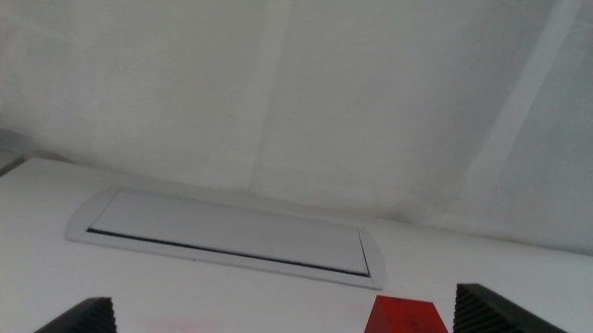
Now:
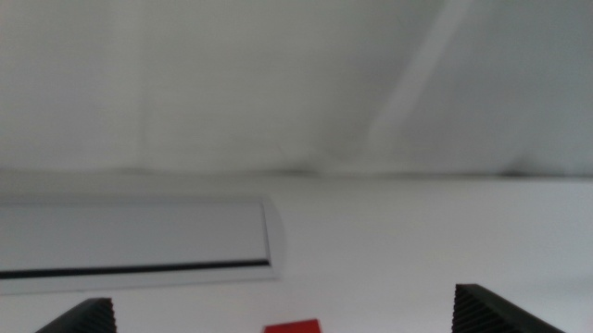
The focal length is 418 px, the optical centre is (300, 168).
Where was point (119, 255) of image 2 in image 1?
[228, 243]
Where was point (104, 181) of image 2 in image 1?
[220, 195]
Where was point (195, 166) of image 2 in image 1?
[300, 195]
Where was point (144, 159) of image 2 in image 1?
[258, 179]
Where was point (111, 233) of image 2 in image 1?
[223, 227]
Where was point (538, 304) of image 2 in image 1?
out of view
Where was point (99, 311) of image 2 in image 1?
on the gripper
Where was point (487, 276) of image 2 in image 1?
out of view
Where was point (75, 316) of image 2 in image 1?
on the gripper
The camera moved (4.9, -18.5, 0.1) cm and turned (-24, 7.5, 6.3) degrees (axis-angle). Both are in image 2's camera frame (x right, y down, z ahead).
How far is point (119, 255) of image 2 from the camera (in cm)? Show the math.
Same point in image 1: (228, 243)
Lens distortion: small
With the camera's turn undone = (228, 243) rotated by (24, -7.5, -6.3) degrees = (168, 76)
Shift in y = 76 - 255 = -179 px
Pixels from centre = 76 - 168 = -92 px
Depth = (focal length × move down - pixels from centre × move ahead) / shift = (418 × (-18.5) - (-92) × 0.1) / (-179) = (-7733 - (-9.2)) / (-179) = -7723.8 / (-179) = 43.1 cm
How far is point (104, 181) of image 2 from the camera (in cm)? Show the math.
Same point in image 1: (220, 195)
Lens distortion: small
With the camera's turn undone = (220, 195) rotated by (24, -7.5, -6.3) degrees = (148, 24)
Shift in y = 24 - 181 = -157 px
Pixels from centre = 24 - 168 = -144 px
Depth = (focal length × move down - pixels from centre × move ahead) / shift = (418 × (-18.5) - (-144) × 0.1) / (-157) = (-7733 - (-14.4)) / (-157) = -7718.6 / (-157) = 49.2 cm
